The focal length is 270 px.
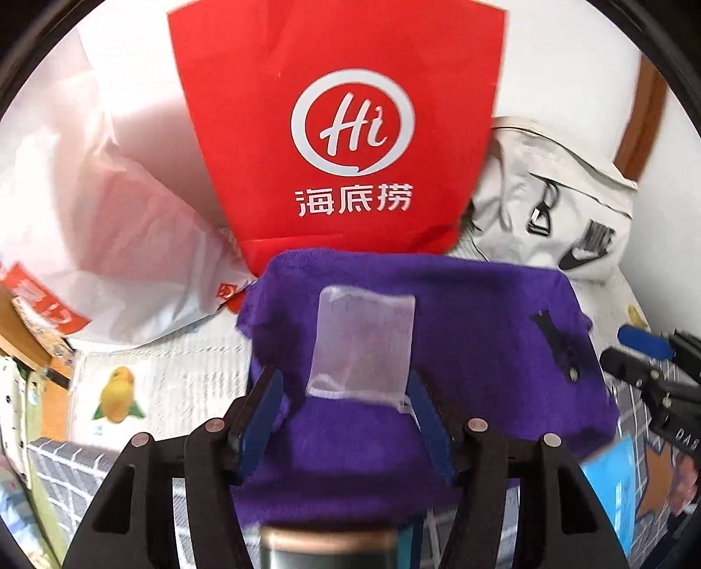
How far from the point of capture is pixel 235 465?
0.061 m

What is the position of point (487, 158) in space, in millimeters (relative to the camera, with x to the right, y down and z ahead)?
(157, -160, 236)

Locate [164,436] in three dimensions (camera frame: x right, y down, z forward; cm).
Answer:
(-16.4, 12.0, 18.2)

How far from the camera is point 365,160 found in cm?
17.9

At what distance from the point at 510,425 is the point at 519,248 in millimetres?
185

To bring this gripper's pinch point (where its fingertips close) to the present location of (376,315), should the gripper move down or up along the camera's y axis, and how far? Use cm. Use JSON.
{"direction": "up", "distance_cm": 2.4}

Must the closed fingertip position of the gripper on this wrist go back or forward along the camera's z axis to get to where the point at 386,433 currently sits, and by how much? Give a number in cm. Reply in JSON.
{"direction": "forward", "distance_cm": 5.6}

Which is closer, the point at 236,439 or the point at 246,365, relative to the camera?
the point at 236,439

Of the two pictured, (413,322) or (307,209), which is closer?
(307,209)

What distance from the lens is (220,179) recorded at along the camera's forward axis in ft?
0.585

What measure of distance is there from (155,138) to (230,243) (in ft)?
0.558

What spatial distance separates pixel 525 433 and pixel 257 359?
0.765 feet

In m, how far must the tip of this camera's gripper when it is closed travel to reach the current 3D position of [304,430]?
0.091

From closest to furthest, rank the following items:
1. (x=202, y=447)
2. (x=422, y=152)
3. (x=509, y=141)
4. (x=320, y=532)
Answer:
(x=202, y=447) < (x=320, y=532) < (x=422, y=152) < (x=509, y=141)

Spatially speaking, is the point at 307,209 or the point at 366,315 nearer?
the point at 307,209

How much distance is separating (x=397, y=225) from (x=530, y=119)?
0.193 m

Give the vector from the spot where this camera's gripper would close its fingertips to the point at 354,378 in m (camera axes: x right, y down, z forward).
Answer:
(0.007, 0.025, 0.079)

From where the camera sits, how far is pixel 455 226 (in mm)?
249

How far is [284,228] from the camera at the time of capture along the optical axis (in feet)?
0.755

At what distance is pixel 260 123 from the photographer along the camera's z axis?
0.145m

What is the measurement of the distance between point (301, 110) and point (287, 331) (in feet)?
0.575

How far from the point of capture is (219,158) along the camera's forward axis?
16.2 centimetres

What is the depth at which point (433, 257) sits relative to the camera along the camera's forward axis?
0.817 feet

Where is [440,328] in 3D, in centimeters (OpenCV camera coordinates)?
(8.8, 2.3, 23.9)

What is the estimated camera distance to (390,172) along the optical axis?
7.50 inches

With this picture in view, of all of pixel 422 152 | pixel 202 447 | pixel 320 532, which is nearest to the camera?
pixel 202 447

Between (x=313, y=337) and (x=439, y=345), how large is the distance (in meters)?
0.113
